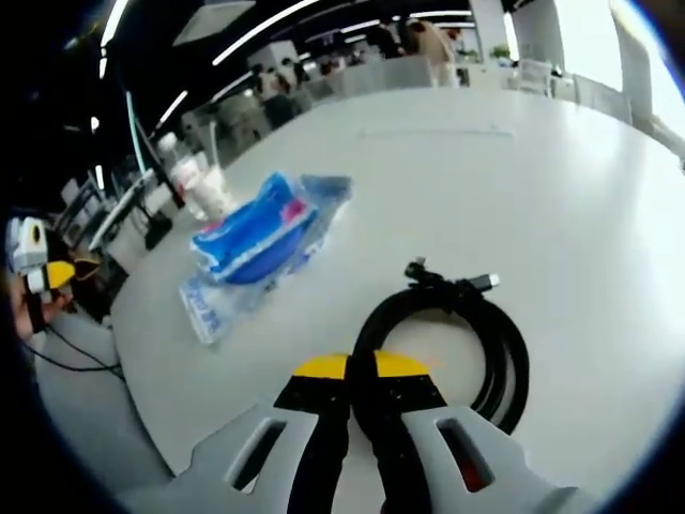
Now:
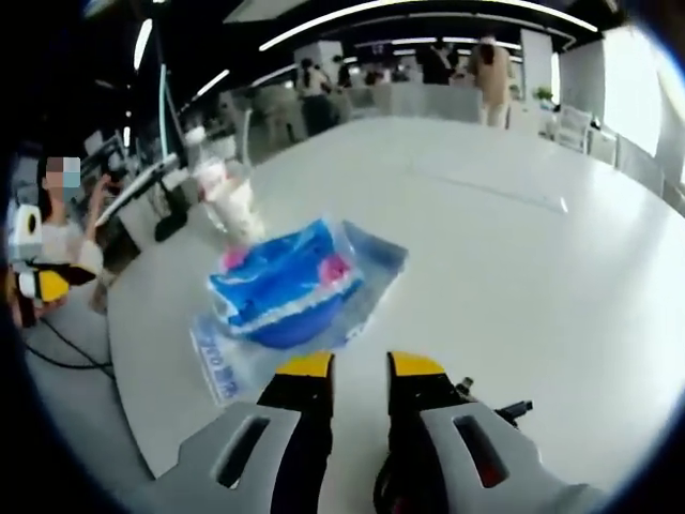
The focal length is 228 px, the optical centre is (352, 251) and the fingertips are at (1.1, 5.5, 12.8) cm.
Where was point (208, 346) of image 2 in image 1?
[195, 297]
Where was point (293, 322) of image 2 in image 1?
[263, 257]
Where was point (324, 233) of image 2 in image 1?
[282, 183]
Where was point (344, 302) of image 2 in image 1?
[304, 231]
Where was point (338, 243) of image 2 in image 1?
[295, 190]
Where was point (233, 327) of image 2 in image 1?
[215, 273]
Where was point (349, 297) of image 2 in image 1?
[308, 226]
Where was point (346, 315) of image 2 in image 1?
[307, 240]
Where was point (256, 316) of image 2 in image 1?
[232, 260]
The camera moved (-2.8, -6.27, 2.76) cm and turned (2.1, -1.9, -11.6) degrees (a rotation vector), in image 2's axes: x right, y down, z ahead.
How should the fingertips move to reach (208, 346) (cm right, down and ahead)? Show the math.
In image 1: (195, 297)
Lens distortion: too large to triangulate
Depth by eye: about 15.8 cm
Right of the camera: about -12.7 cm
Down from the camera: about 8.3 cm
From the fingertips = (right, down, depth) - fingertips = (-12.7, 8.3, 15.8) - (1.1, 5.5, 12.8) = (-13.8, 2.8, 3.0) cm
Between the fingers? no
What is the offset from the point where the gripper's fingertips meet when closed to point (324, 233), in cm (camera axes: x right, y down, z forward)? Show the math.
In image 1: (282, 183)
Lens distortion: too large to triangulate
Depth by eye: about 20.2 cm
Right of the camera = (x - centre x) * depth / focal length = (324 - 352) * 20.2 / 228 = -2.5 cm
Down from the camera = (y - centre y) * depth / focal length = (233 - 251) * 20.2 / 228 = -1.6 cm
From the fingertips = (right, down, depth) - fingertips = (-2.5, -1.6, 20.2) - (1.1, 5.5, 12.8) = (-3.6, -7.1, 7.4) cm
Between the fingers? no
